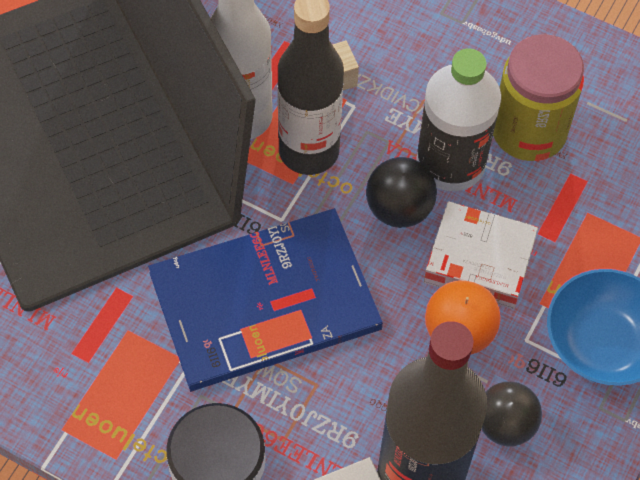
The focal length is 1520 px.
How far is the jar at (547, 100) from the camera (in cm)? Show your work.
Real span: about 7.2 cm
Edges: (500, 87), (575, 108)
Span in pixels = sqrt((575 - 500)^2 + (108 - 87)^2) = 78 px
Distance from the camera = focal length * real span / span in pixels = 1520 * 7.2 / 78 = 140.3 cm
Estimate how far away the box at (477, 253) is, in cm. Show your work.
Real span: about 8.6 cm
Edges: (435, 241), (525, 267)
Span in pixels = sqrt((525 - 435)^2 + (267 - 241)^2) = 94 px
Distance from the camera = focal length * real span / span in pixels = 1520 * 8.6 / 94 = 139.1 cm
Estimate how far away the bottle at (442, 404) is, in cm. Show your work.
Real span: about 7.4 cm
Edges: (389, 396), (486, 411)
Span in pixels = sqrt((486 - 389)^2 + (411 - 396)^2) = 98 px
Distance from the camera = focal length * real span / span in pixels = 1520 * 7.4 / 98 = 114.8 cm
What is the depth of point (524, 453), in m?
1.344
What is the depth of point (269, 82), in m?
1.433
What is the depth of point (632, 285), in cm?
139.5
